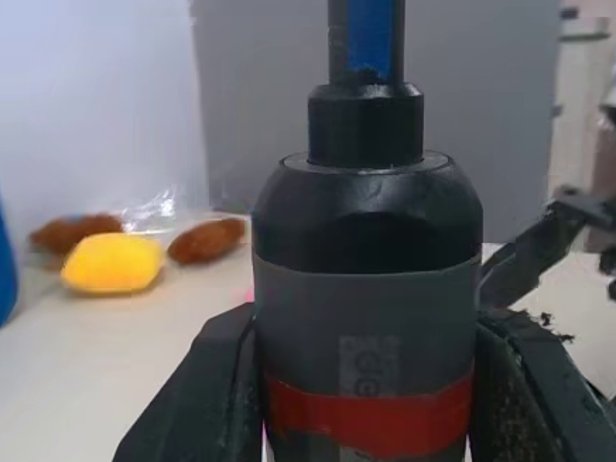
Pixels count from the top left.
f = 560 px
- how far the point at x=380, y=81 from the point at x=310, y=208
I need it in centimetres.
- 2.0 centimetres
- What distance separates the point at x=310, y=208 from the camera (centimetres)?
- 7.4 centimetres
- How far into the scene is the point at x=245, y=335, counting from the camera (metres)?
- 0.084 metres
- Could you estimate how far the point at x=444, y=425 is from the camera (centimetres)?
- 7.8 centimetres
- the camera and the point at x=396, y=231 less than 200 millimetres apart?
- yes
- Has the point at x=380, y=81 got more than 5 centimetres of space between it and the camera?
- yes
